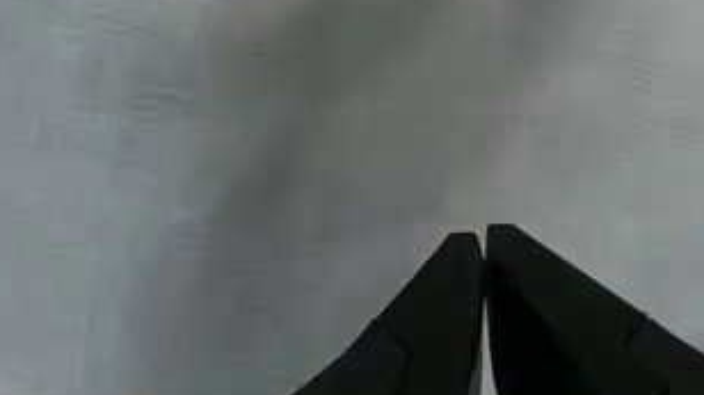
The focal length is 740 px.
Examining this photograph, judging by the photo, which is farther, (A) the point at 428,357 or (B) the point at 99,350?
(B) the point at 99,350

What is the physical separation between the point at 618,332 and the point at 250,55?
8.6cm

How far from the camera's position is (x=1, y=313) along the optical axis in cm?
13.8

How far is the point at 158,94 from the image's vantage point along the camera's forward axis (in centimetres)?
13.3

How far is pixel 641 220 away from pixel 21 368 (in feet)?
0.396

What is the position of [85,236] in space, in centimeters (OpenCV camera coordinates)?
(-4.7, 0.7, 13.7)

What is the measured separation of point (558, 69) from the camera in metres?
0.140

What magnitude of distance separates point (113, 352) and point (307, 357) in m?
0.035

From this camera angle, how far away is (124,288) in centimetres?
14.0

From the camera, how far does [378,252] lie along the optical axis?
0.470 ft

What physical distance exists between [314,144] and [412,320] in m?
0.069

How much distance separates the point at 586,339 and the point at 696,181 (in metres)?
0.095

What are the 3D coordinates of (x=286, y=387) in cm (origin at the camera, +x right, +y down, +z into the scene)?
(-1.2, 3.6, 14.7)

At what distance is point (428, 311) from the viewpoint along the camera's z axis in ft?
0.246

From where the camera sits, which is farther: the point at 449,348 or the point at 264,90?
the point at 264,90

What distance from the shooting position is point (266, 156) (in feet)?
0.451

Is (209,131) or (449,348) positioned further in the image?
(209,131)

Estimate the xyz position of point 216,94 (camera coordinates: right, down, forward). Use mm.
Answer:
(-24, -19, 134)

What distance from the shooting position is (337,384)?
0.205 feet

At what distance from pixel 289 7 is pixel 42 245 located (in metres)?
0.060

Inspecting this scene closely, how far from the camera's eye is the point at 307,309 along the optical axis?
0.144 m
